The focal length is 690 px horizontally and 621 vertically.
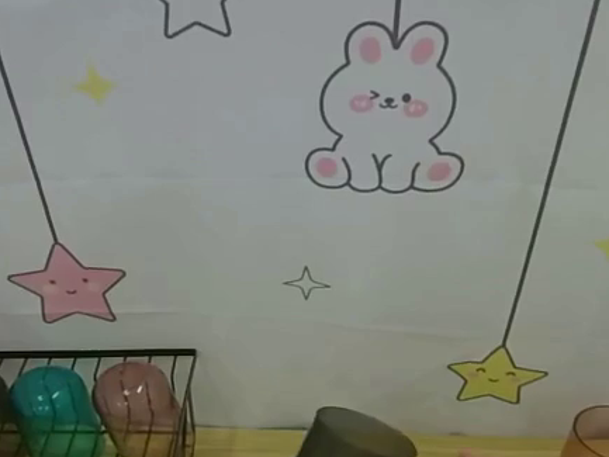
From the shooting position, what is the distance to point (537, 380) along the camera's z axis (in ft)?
2.172

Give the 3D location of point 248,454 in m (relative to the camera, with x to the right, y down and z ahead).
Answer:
(-0.057, 0.256, 0.675)

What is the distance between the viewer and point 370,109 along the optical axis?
0.521 meters

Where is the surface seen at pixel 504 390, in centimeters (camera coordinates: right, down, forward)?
(19.4, 17.6, 67.3)

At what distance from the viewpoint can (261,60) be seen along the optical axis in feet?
1.674

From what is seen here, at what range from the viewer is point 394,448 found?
44.1cm

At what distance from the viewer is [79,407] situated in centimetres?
65.5

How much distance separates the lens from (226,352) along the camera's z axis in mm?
667

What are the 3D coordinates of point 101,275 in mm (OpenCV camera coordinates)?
(-185, 47, 617)

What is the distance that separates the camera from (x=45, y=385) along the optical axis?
0.644 m

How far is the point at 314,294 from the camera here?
0.621m

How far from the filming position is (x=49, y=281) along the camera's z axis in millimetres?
614
